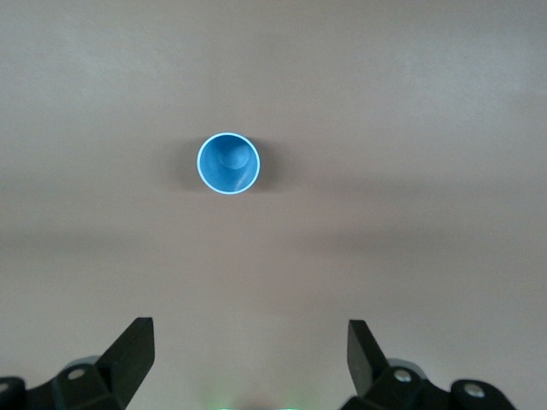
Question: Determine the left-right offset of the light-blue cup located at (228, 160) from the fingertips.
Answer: 5.9 centimeters to the left.

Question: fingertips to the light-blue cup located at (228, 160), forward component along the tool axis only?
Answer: The light-blue cup located at (228, 160): 36.6 centimeters.

